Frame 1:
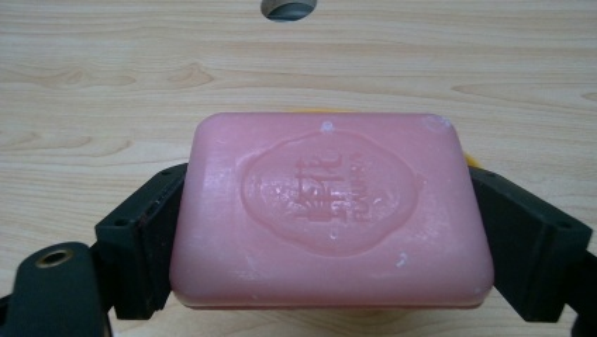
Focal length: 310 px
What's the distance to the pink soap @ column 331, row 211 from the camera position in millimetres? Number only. 70
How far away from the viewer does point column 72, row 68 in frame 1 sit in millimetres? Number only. 262
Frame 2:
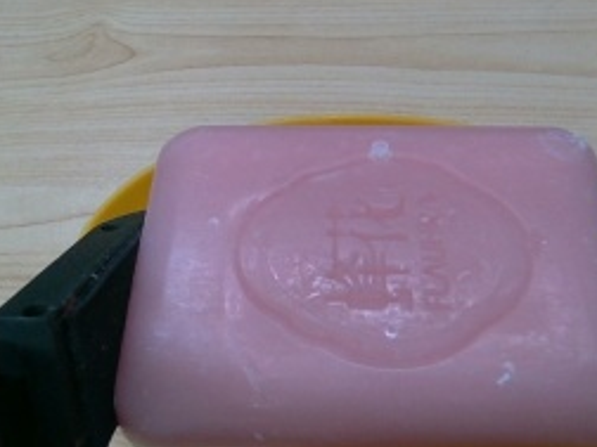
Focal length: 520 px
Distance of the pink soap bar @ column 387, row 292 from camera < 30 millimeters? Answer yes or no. No.
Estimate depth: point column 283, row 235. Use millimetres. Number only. 74
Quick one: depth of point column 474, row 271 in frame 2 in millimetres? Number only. 69
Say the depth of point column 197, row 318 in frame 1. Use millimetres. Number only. 159
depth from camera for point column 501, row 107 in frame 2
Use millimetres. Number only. 168
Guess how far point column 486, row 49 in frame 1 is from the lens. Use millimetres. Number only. 214
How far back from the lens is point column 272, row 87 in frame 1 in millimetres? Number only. 224
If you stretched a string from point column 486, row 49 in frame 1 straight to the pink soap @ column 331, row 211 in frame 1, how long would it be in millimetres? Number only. 213
